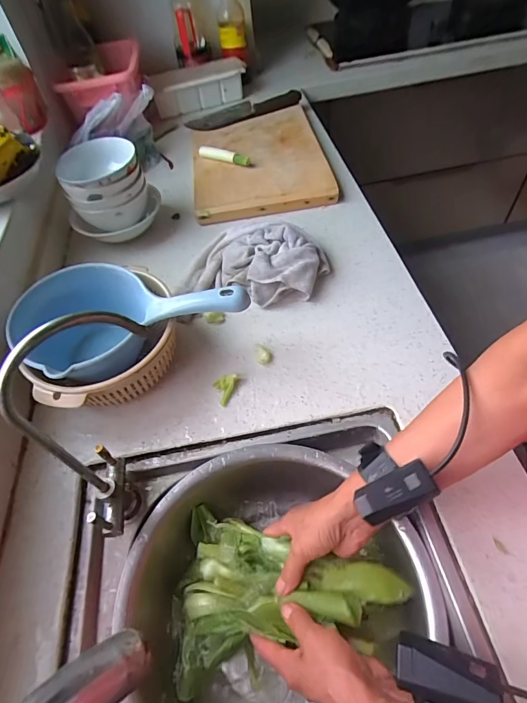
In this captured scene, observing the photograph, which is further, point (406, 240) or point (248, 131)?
point (406, 240)

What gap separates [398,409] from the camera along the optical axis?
487mm

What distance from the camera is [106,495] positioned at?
16.35 inches

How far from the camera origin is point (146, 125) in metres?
0.848

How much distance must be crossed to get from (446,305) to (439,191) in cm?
56.1

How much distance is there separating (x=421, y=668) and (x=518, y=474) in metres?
0.239

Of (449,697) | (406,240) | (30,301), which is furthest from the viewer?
(406,240)

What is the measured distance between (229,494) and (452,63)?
1255mm

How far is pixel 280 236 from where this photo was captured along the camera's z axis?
64.1cm

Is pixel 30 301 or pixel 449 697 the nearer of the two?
pixel 449 697

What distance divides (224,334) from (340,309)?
18.0cm

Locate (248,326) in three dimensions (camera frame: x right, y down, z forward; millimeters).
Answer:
(-22, -38, 587)

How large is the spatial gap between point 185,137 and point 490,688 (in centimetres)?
104.5

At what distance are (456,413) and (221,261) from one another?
16.94 inches

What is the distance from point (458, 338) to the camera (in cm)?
187.6

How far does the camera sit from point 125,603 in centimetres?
40.4

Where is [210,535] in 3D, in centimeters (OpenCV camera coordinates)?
(-6.7, 23.2, 48.6)

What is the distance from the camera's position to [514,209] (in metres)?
1.699

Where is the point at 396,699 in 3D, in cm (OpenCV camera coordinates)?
(10.2, 26.7, 29.5)

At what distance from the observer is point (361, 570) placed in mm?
399

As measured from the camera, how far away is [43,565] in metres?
0.417

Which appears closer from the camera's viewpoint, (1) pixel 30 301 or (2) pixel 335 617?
(2) pixel 335 617

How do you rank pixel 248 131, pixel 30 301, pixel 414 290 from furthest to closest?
pixel 248 131 → pixel 414 290 → pixel 30 301
